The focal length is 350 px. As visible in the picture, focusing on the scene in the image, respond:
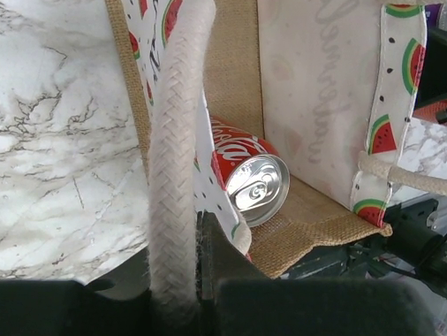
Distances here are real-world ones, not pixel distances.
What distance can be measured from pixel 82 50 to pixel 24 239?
16.2 cm

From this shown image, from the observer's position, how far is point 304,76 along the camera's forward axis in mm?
294

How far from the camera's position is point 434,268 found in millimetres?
468

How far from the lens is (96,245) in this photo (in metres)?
0.319

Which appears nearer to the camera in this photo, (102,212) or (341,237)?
(341,237)

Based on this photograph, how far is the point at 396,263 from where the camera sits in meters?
0.589

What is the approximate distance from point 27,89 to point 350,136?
0.798 feet

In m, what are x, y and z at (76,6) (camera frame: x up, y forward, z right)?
(0.114, 0.242, -0.104)

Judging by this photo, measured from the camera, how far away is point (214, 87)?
1.035 feet

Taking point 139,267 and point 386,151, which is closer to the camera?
point 139,267

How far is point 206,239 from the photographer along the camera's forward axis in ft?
0.357

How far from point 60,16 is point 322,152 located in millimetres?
225

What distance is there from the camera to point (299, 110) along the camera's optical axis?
30.8 centimetres

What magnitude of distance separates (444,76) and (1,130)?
1.018 feet

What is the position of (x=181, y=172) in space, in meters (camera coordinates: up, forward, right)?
(-0.001, 0.069, -0.008)

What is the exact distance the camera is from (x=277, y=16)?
29.1 centimetres

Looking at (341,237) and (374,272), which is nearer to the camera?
(341,237)
